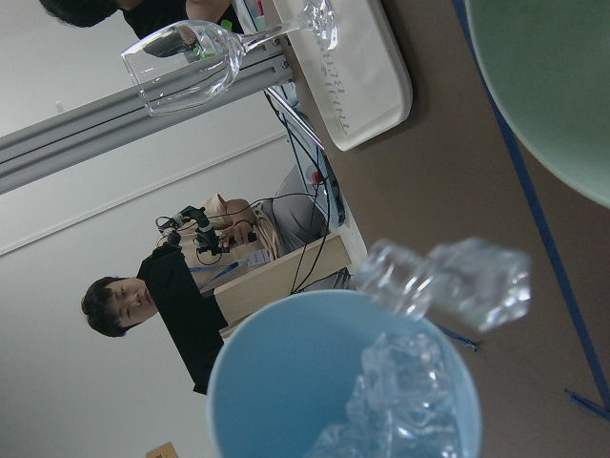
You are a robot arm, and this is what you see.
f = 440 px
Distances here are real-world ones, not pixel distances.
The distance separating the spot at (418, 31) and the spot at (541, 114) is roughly 17 centimeters.
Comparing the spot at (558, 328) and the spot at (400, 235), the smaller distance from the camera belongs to the spot at (558, 328).
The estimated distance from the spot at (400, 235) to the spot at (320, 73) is 21 centimeters.
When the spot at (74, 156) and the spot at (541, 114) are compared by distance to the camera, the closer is the spot at (541, 114).
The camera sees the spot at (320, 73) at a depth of 53 centimeters.
